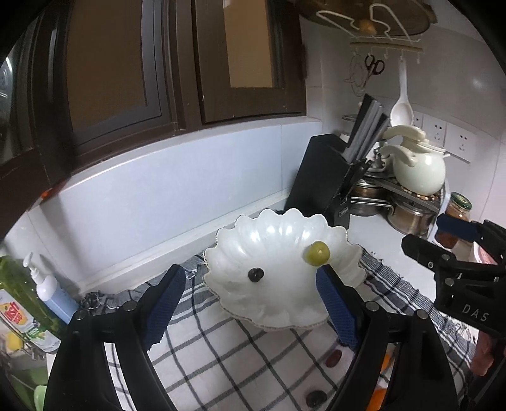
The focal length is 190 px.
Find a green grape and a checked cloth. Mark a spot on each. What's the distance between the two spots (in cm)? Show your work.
Green grape: at (317, 251), depth ≈ 34.7 cm
Checked cloth: at (221, 354), depth ≈ 23.9 cm
Difference in the image plane ≈ 22.3 cm
Depth difference = 34.7 − 23.9 = 10.8 cm
Distance = √(difference in the image plane² + depth difference²) = √(22.3² + 10.8²) = 24.8 cm
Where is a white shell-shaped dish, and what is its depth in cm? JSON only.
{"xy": [278, 300], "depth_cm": 31.2}
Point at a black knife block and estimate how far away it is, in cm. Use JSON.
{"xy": [323, 177], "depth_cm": 37.8}
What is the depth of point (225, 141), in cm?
37.4
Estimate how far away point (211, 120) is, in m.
0.40
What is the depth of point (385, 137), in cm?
37.6
